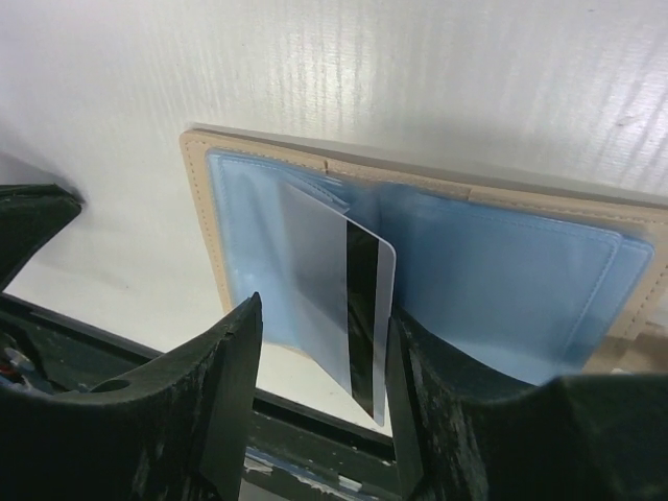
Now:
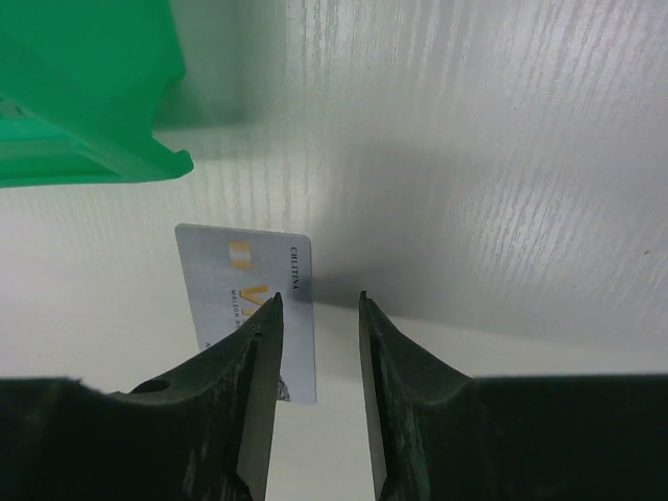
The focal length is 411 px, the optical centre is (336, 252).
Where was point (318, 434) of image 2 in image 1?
out of view
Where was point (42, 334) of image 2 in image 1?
out of view
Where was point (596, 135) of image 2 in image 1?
out of view
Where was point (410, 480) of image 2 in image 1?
on the gripper
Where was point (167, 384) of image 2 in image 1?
on the gripper
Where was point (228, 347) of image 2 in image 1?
on the gripper
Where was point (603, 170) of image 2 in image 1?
out of view
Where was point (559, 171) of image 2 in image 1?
out of view
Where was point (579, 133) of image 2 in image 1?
out of view
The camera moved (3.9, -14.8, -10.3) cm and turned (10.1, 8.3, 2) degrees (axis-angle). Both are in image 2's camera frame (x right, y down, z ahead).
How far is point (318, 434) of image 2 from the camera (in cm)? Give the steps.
Same point in image 1: out of view, so can't triangulate
Depth ≈ 19.4 cm
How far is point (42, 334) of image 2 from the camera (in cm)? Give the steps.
Same point in image 1: out of view, so can't triangulate
Depth ≈ 20.6 cm
